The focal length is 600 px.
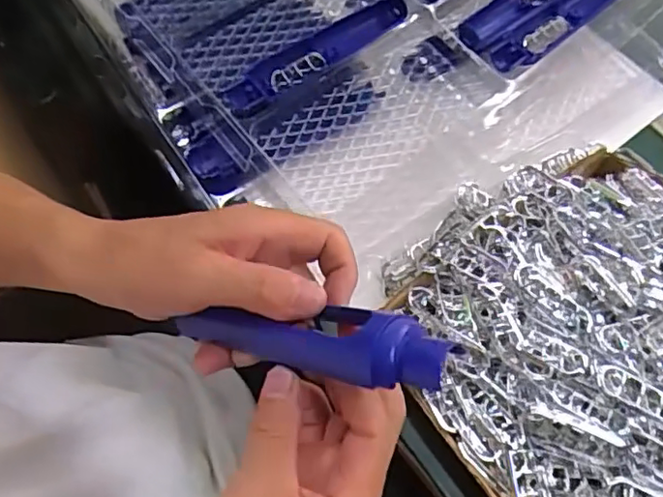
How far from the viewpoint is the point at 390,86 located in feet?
1.692

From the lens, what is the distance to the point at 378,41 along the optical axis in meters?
0.518

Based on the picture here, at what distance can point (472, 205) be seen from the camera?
0.456 m

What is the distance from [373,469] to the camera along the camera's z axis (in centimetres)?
27.7

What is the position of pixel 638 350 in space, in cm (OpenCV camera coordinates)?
(19.8, 6.6, 37.8)

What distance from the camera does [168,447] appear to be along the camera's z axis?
0.448m

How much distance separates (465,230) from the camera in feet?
1.454

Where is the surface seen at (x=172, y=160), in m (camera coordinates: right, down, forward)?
(-0.125, -0.071, 0.489)

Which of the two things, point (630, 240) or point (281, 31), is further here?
point (281, 31)

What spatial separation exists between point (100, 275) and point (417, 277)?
0.213 m

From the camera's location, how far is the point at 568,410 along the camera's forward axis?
37.7 cm

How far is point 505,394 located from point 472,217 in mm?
135

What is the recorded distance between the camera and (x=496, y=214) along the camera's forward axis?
444 millimetres

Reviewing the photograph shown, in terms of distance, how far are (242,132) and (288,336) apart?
221mm

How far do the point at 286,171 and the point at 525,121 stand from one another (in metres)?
0.211

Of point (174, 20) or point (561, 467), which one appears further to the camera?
point (174, 20)

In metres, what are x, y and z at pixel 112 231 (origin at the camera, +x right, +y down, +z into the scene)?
(-0.115, -0.009, 0.330)

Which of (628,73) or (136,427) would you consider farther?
(628,73)

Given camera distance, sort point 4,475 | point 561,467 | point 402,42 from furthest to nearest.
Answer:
point 402,42, point 561,467, point 4,475

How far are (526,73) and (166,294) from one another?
359 mm

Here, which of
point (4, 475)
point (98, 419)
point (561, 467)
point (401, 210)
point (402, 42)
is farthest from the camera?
point (402, 42)

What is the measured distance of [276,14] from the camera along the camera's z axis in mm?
534

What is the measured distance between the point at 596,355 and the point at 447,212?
0.499ft
